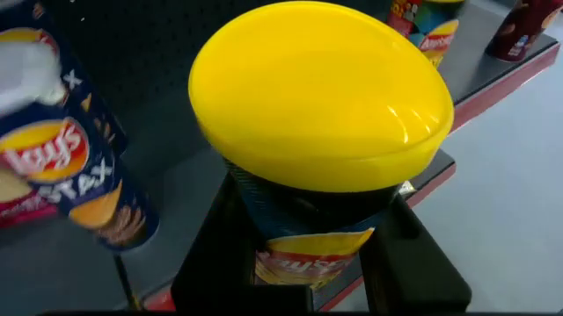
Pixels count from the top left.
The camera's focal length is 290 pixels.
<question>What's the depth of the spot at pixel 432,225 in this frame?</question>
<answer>Its depth is about 55.5 inches.</answer>
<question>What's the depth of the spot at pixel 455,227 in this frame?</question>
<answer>Its depth is about 52.9 inches.</answer>
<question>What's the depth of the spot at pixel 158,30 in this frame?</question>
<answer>Its depth is about 16.0 inches.</answer>
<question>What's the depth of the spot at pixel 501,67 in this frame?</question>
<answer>Its depth is about 20.3 inches.</answer>
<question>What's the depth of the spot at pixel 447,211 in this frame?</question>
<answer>Its depth is about 53.9 inches.</answer>
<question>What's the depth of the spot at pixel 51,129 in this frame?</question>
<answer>Its depth is about 6.8 inches.</answer>
